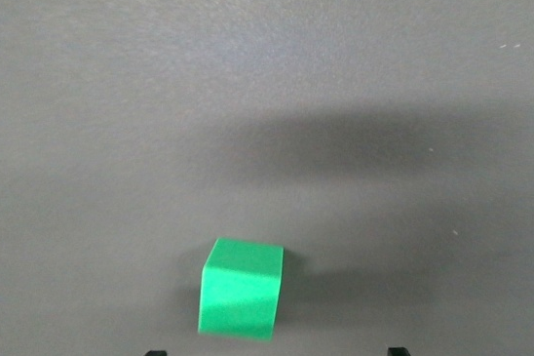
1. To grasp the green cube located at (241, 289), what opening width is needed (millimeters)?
35 millimeters wide.
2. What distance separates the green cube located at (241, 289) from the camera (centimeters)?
Its depth is about 17 centimeters.
